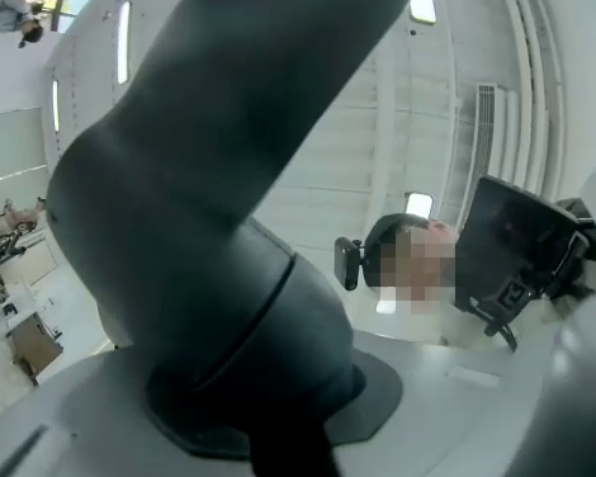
Which one is closer to the lens, the point at (402, 86) or the point at (200, 80), in this image?

the point at (200, 80)

What's the distance to the point at (393, 143) from the camera position?

4.8 feet

What distance separates the point at (321, 152) from the point at (393, 143)?

2.1 feet

What's the distance from my viewpoint to the point at (382, 141)?

4.9 feet

Say the depth of the point at (419, 154).

4.8 feet

Calculate the distance from the point at (382, 141) to the point at (419, 154).

1.1 feet

How far is the point at (112, 86) from me, looking through this camera?

5.0 feet

What's the 3D distance the point at (402, 86) to the point at (200, 80)?

6.2 feet

